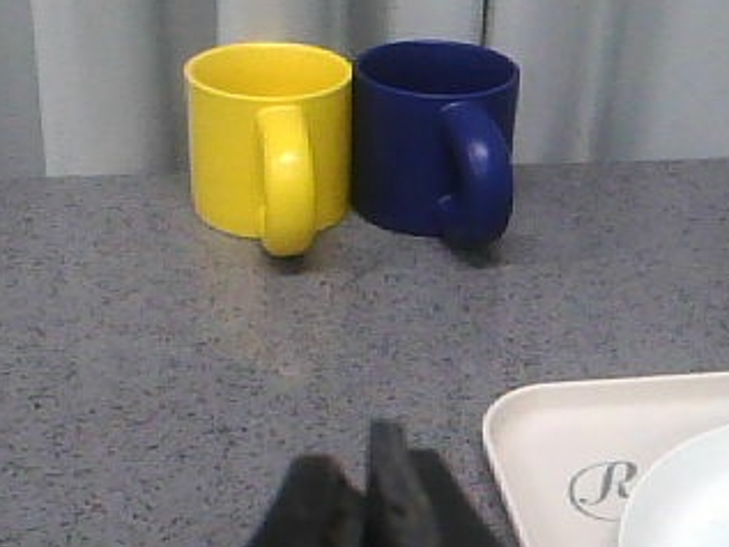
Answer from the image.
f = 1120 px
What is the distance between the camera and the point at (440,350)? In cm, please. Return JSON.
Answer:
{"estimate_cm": 51.0}
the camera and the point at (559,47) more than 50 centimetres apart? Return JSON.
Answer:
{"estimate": true}
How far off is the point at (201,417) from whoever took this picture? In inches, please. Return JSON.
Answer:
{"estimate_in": 18.2}
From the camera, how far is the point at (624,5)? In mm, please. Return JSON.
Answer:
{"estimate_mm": 661}
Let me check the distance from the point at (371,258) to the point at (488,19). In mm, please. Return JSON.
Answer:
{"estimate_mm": 165}
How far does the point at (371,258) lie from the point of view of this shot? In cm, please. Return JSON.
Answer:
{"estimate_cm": 58.4}
